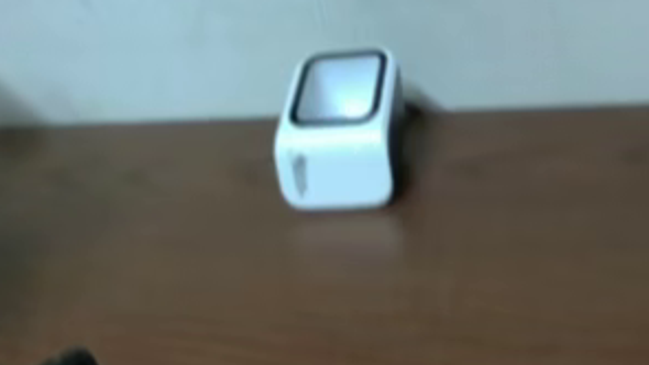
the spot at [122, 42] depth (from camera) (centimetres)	75.0
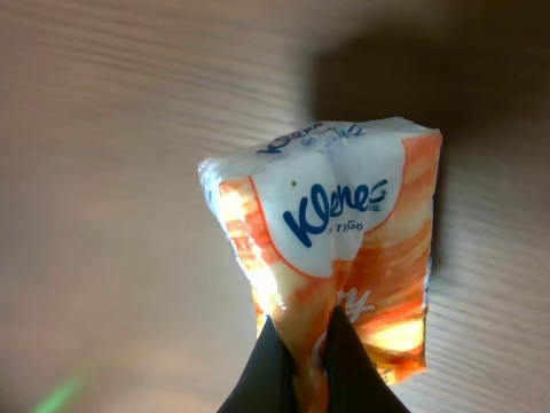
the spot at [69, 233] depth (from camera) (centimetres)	19.3
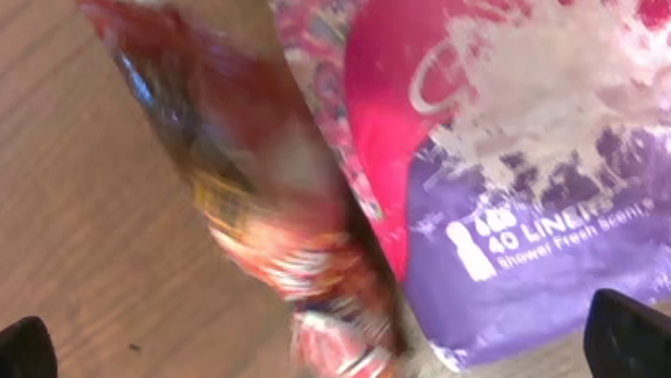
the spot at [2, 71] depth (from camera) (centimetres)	24.8
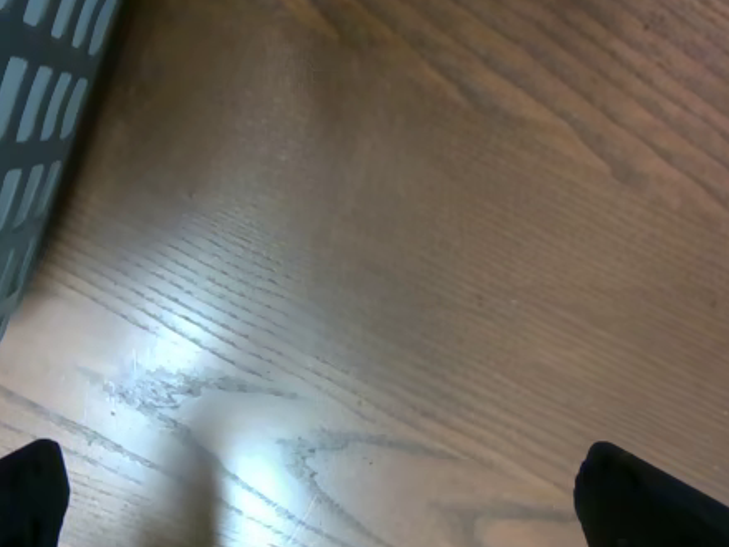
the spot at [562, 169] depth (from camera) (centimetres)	29.9
